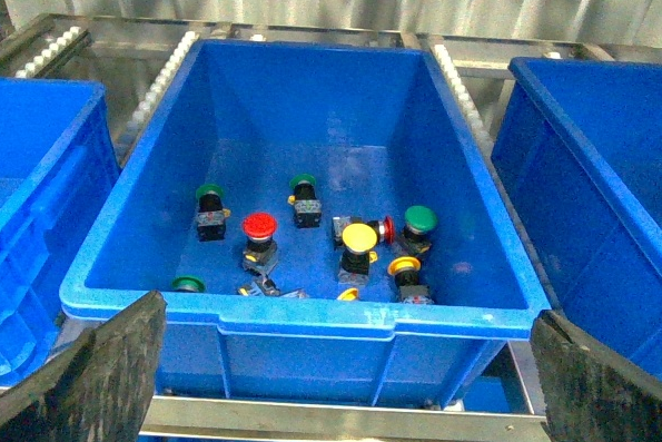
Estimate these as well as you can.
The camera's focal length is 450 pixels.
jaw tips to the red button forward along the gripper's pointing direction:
0.366 m
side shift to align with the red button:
Left by 0.063 m
